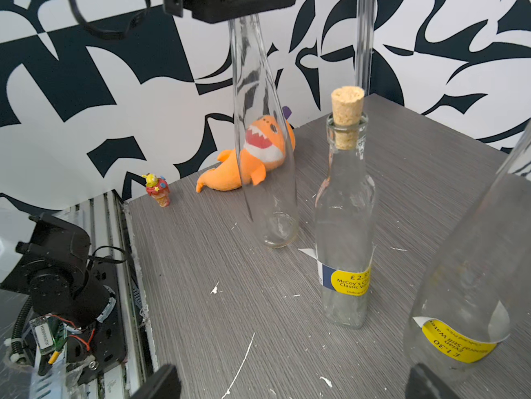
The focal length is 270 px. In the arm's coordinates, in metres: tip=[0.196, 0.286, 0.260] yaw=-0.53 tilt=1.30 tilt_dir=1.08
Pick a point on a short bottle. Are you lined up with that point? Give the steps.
Short bottle: at (344, 235)
Going straight down, the gripper lands: below the picture
Gap right in the picture: about 0.029 m
Gap up in the picture: about 0.134 m
Picture right, in the arm's axes = (cos(yaw), sin(yaw)) = (cos(-0.53), sin(-0.53)) = (0.863, -0.506)
Picture up, in the arm's axes = (-sin(yaw), cos(yaw)) = (0.506, 0.863)
Move = gap right * picture right + gap up * picture up = 0.029 * (0.863, -0.506) + 0.134 * (0.506, 0.863) = (0.093, 0.101) m
New position = tip + move = (0.196, 0.286) + (0.093, 0.101) = (0.289, 0.387) m
Distance to move = sqrt(0.093^2 + 0.101^2) = 0.137 m
Lined up (within 0.02 m)? 0.137 >= 0.02, so no
